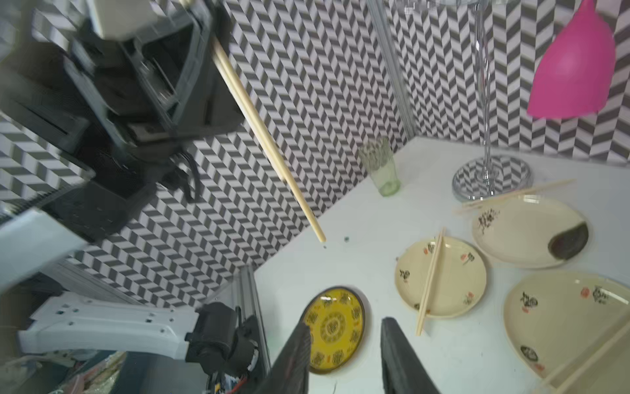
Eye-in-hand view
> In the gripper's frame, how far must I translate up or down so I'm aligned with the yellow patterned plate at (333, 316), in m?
0.289 m down
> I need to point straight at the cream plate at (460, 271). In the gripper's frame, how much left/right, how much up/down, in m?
0.224 m right, 0.183 m down
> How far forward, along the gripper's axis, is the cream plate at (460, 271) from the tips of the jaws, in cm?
24.2 cm
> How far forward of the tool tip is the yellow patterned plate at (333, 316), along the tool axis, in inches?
9.3 in
